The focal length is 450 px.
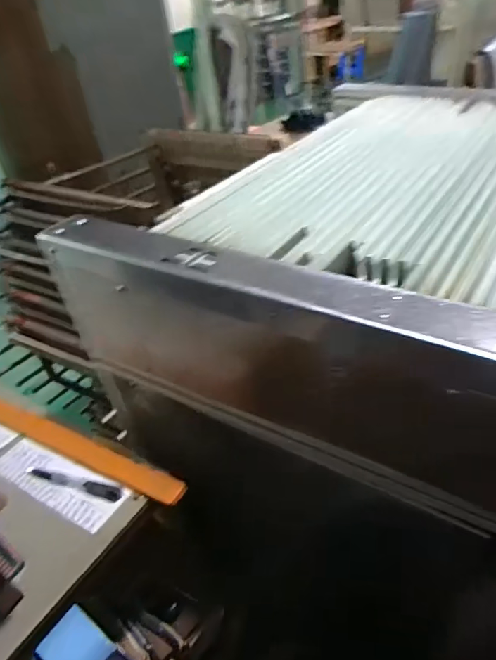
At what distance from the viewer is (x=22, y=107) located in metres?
1.614

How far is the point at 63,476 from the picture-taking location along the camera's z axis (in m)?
0.572

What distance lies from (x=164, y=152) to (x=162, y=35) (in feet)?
3.356

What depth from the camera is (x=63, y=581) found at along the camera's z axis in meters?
0.470

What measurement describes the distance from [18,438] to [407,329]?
0.549 metres

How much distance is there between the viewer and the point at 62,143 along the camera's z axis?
1.763 m

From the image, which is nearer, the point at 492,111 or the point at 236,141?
the point at 492,111

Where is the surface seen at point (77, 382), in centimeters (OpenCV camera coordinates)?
(-41.3, 13.5, 114.0)

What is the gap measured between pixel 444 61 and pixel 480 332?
0.846m

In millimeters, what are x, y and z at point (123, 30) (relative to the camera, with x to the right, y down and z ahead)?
(-441, -1072, 1837)

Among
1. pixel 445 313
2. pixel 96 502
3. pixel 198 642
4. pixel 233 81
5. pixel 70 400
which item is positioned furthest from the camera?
pixel 233 81

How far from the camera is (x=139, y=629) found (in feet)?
1.988

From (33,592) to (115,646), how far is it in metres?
0.201

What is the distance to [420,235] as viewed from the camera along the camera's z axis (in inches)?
18.45

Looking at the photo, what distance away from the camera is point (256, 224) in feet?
1.749

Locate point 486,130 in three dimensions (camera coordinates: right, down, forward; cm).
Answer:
(38.5, -31.6, 74.6)

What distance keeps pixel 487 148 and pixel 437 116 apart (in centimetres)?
19.6

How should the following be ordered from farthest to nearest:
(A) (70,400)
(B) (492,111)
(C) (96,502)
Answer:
(A) (70,400), (B) (492,111), (C) (96,502)

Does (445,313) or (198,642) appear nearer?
(445,313)

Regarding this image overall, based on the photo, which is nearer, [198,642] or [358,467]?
[358,467]

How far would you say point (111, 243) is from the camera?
52.8 centimetres

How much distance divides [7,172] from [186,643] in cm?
152.7

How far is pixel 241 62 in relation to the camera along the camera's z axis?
52.24 inches
